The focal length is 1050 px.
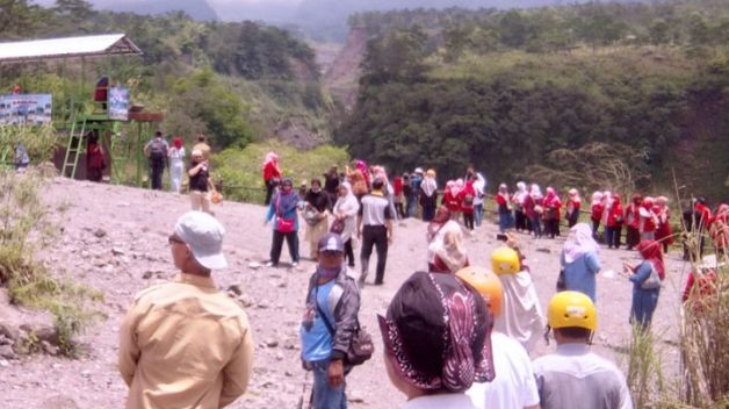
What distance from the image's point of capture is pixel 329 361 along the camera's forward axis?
17.9 ft

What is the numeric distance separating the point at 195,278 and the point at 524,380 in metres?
1.16

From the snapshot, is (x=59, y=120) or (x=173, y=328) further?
(x=59, y=120)

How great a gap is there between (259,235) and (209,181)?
6.40 ft

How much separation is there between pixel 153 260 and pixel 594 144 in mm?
45058

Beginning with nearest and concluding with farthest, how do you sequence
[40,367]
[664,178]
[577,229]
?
[40,367] < [577,229] < [664,178]

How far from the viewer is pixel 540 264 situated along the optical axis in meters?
17.0

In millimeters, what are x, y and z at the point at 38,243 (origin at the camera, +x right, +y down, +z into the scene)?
(-2870, 343, 9232)

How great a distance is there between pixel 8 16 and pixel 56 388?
4843cm

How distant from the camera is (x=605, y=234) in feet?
71.9

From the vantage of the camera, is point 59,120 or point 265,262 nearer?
point 265,262

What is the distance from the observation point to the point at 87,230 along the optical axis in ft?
40.5

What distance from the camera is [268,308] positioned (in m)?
10.8

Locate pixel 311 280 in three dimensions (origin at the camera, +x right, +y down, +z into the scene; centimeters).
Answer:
(-29, 41, 566)

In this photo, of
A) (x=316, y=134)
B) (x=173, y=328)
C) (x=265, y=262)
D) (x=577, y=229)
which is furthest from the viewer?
(x=316, y=134)

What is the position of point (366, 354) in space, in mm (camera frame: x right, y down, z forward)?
(9, 785, 5474)

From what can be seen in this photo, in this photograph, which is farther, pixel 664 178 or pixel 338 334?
pixel 664 178

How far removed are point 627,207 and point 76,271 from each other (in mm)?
12538

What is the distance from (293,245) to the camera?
41.7ft

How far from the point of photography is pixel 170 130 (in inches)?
1945

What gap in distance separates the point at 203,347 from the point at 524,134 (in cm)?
5877

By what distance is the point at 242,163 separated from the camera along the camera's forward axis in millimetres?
44853

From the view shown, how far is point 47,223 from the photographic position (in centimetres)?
914
